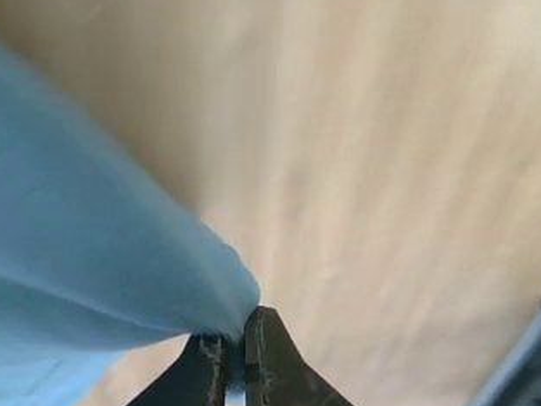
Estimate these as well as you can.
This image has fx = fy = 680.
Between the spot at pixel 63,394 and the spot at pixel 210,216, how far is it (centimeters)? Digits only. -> 8.6
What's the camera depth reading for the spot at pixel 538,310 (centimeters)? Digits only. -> 27.4
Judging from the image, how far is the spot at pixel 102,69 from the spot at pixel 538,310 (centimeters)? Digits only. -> 21.2
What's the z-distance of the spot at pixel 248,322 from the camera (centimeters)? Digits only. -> 13.2
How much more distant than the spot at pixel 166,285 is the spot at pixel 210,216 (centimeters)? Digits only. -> 2.6
